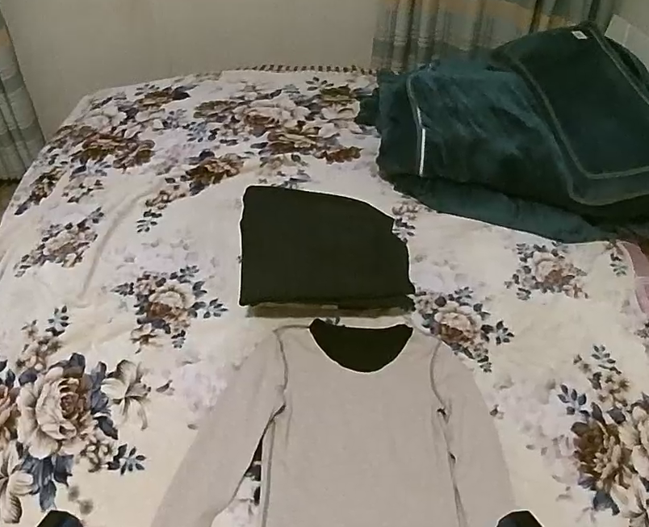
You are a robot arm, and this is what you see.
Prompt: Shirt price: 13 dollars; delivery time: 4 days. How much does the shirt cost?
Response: The shirt costs 13 dollars.

Prompt: The light grey long-sleeved shirt at (x=355, y=458) vs the folded black garment at (x=320, y=246): is the first one farther from the camera? Reply YES or NO.
Response: NO.

Prompt: Could you figure out which of the point at (x=437, y=257) and the point at (x=373, y=157) is farther away?
Response: The point at (x=373, y=157).

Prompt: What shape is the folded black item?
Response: Roughly rectangular

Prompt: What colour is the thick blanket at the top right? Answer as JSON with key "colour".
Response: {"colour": "dark teal"}

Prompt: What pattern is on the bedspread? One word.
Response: Floral

Prompt: Who is nearer to the camera, the point at (x=225, y=64) or the floral bed at (x=58, y=323)?
Response: The floral bed at (x=58, y=323).

Prompt: The light grey long-sleeved shirt at (x=355, y=458) from the floral bed at (x=58, y=323), distance?
Response: 59.0 centimeters.

